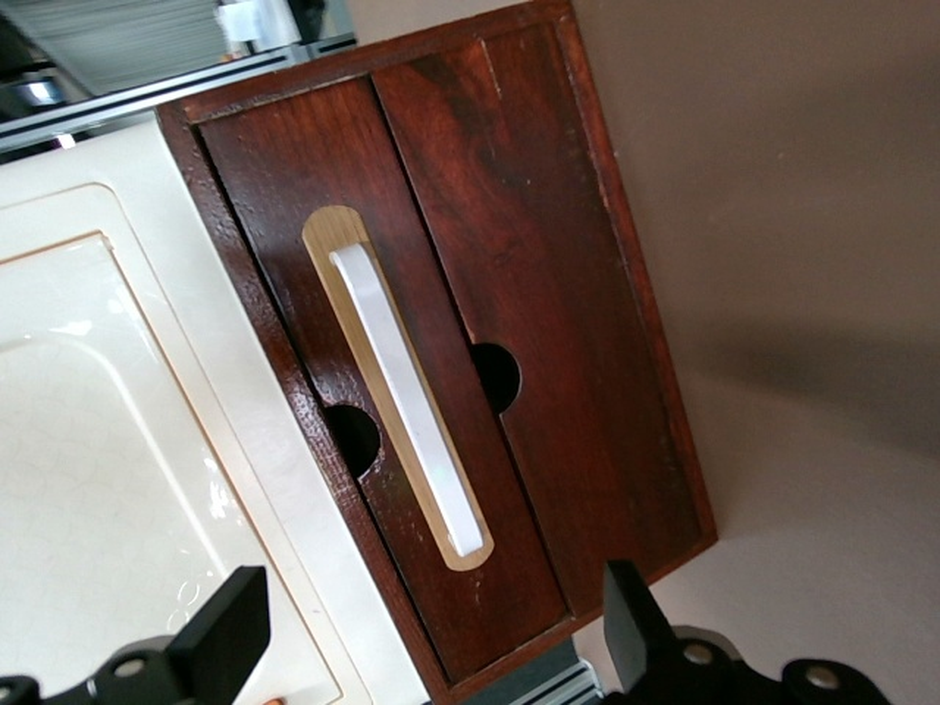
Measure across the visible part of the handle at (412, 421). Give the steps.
True size: about 20.7 cm
Endpoints: (324, 209), (473, 567)
Size in the image = sqrt((473 - 324)^2 + (567 - 209)^2) = 388 px
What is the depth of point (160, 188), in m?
0.249
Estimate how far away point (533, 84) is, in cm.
28.9
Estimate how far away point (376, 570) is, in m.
0.306
